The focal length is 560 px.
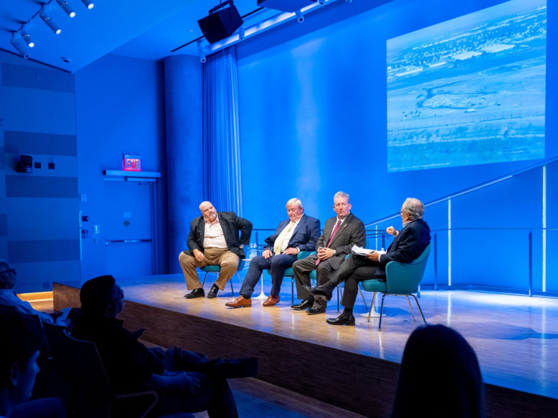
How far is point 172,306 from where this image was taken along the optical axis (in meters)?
5.44

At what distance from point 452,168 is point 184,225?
4.87m

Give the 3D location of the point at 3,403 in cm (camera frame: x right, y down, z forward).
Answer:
(-61, 43, 123)

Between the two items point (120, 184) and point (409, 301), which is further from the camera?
point (120, 184)

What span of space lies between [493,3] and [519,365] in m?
5.04

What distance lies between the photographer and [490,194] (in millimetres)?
6975

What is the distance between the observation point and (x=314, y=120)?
8908 millimetres

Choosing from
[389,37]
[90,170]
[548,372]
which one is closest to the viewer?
[548,372]

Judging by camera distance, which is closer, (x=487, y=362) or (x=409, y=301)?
(x=487, y=362)

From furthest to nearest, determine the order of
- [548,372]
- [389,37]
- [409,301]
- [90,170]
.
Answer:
[90,170]
[389,37]
[409,301]
[548,372]

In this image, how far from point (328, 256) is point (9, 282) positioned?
8.51ft

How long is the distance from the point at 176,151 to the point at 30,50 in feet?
9.84

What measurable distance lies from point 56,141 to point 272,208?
362 cm

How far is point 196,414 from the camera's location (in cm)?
351

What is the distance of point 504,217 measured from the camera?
6.85 m

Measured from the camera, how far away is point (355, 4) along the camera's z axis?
821 centimetres

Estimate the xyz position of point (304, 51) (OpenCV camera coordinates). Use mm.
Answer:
(414, -2537, 9047)

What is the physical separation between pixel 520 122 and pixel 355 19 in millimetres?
2982

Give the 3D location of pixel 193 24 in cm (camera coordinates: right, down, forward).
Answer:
(-131, -286, 865)

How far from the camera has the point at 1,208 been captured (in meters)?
8.07

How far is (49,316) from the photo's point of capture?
134 inches

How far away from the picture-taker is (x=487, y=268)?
6942 mm

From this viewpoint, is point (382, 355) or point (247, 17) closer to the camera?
point (382, 355)
